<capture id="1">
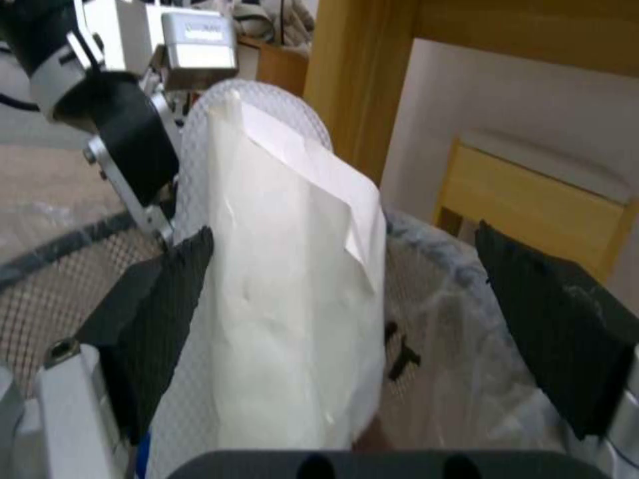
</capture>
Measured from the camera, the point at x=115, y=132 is 179 mm away.
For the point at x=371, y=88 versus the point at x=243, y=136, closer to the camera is the point at x=243, y=136.
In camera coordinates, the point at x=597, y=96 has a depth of 802 mm.
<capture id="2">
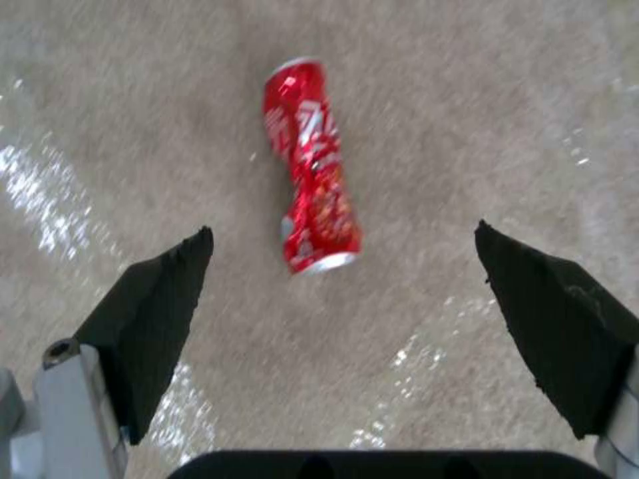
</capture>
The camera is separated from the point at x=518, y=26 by 376 mm.
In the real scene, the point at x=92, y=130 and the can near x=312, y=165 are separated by 175 mm, point to point.
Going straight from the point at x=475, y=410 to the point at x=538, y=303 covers 251 mm.
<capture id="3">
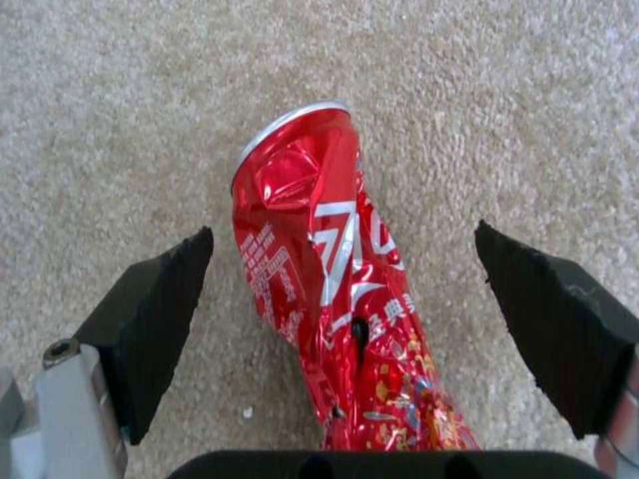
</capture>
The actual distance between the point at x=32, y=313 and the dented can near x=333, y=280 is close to 137 mm.
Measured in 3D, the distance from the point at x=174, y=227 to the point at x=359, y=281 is 91 mm.
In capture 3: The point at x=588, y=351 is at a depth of 77 mm.
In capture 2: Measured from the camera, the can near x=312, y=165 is 245 mm away.
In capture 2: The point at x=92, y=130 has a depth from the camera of 255 mm.
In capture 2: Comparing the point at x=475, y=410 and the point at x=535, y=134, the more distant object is the point at x=535, y=134.
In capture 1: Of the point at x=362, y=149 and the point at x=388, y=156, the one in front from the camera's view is the point at x=362, y=149.
